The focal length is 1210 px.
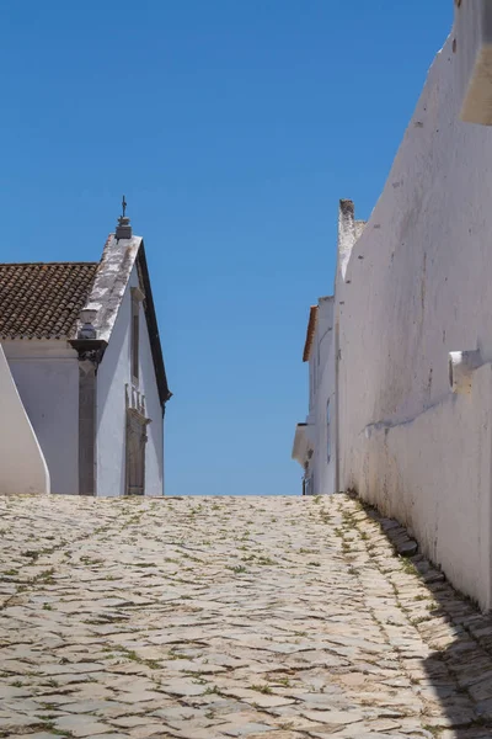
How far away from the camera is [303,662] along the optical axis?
20.0 feet

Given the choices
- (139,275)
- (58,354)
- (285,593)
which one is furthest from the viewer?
(139,275)

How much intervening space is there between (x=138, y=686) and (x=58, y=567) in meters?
3.76

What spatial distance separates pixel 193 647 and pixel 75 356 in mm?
17736

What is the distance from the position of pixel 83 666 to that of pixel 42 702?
70cm

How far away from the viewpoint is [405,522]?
10.5m

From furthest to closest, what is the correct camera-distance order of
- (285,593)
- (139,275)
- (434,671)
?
(139,275)
(285,593)
(434,671)

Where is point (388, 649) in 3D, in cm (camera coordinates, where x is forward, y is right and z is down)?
(642, 75, 148)

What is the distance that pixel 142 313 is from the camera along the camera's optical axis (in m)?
29.2

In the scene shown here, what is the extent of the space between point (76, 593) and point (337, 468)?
1064 cm

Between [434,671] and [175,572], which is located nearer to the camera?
[434,671]

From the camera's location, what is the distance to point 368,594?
8125 mm

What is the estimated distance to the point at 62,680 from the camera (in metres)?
5.76

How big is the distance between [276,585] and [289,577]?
41 cm

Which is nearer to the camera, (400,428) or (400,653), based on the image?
(400,653)

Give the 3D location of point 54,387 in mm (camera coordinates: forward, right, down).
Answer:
(23922, -3770, 352)

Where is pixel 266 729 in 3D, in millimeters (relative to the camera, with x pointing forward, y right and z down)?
(4934, 83, 1463)

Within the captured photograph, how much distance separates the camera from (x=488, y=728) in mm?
4910

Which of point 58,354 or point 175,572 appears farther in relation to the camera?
point 58,354

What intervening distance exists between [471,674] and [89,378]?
61.0 feet

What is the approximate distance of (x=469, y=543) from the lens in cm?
727

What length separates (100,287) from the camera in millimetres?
25844

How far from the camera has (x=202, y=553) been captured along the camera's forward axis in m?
10.0
